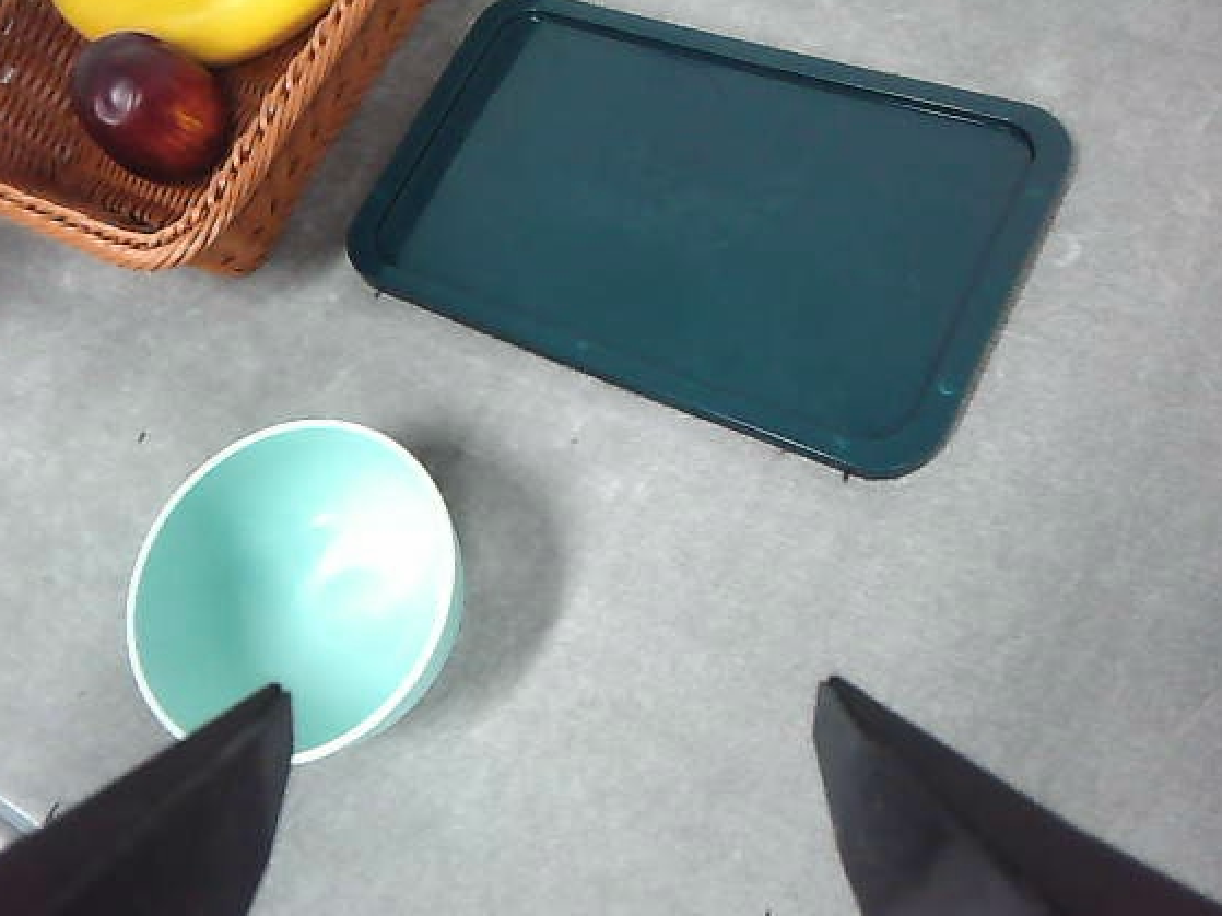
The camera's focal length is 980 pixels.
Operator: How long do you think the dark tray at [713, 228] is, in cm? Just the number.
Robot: 27.1
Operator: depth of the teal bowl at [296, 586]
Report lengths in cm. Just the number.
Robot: 38.8
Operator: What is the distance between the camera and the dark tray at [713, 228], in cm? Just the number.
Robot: 40.2
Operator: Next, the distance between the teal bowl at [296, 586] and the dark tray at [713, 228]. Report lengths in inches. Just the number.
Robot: 8.7
